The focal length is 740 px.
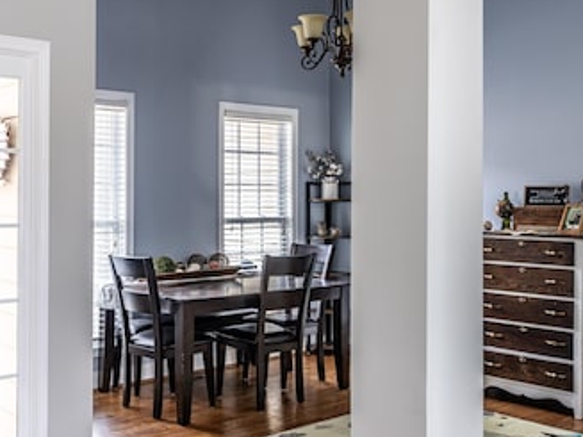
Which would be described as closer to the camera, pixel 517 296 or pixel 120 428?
pixel 120 428

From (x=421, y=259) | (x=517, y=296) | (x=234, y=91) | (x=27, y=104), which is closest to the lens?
(x=421, y=259)

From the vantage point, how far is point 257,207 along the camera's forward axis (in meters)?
6.60

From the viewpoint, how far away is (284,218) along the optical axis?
22.5 feet

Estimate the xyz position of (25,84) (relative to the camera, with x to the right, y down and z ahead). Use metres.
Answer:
(-1.23, -0.62, 3.29)

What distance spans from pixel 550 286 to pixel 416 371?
3.50 meters

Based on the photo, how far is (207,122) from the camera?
607 centimetres

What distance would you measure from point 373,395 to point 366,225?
0.45 m

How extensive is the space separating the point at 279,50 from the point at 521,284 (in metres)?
2.91

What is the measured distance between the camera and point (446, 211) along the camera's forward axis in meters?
1.97

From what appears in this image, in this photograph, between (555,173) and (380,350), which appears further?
(555,173)

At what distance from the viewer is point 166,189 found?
5.78 meters

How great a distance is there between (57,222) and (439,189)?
6.88ft

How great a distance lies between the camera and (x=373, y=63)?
2037mm

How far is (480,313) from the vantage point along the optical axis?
6.95 feet

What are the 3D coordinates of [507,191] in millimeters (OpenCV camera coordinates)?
(1628, -212, 5913)

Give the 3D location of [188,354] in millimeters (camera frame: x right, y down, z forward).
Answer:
(-626, 814, 4450)

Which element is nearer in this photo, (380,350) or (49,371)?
(380,350)

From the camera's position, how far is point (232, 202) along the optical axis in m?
6.37

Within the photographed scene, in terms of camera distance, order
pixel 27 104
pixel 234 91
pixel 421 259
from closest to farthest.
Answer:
pixel 421 259
pixel 27 104
pixel 234 91

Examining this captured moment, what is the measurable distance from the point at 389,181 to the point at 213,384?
10.9 feet

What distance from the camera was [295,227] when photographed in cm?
693

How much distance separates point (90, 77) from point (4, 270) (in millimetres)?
1022
